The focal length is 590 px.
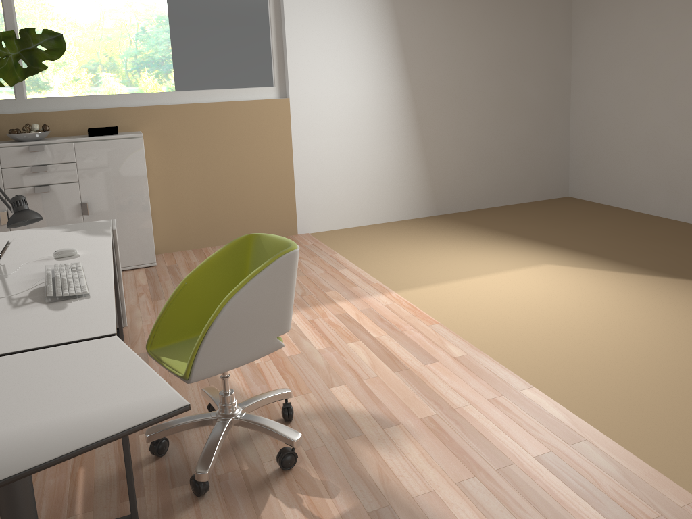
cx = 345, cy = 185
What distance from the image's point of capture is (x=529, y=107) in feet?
21.4

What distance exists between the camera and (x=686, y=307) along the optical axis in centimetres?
356

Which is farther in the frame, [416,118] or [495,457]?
[416,118]

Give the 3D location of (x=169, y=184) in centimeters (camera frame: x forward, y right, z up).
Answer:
(522, -155, 1)

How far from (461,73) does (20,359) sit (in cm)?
521

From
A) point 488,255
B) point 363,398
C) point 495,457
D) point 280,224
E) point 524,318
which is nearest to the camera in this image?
point 495,457

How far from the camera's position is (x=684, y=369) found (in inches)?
112

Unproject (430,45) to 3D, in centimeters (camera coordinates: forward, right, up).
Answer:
(597, 84, 141)

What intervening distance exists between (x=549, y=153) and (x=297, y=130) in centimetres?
299

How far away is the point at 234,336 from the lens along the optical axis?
2.13 metres

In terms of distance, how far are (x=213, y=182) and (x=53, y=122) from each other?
4.54 feet

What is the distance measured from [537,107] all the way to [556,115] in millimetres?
284

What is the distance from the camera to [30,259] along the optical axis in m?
2.70

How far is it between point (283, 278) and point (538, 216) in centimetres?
436

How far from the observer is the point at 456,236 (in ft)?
17.8

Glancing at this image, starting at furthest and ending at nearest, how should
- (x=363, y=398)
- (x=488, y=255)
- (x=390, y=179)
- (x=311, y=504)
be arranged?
(x=390, y=179) → (x=488, y=255) → (x=363, y=398) → (x=311, y=504)

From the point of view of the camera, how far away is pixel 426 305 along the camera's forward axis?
379 centimetres

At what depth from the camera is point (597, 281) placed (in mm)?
4080

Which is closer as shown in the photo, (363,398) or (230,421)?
(230,421)

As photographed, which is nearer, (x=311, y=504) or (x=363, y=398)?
(x=311, y=504)

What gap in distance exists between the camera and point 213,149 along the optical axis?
531cm

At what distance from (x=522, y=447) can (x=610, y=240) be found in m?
3.23

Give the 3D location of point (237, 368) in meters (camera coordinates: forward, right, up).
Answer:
(3.05, -0.56, -0.94)
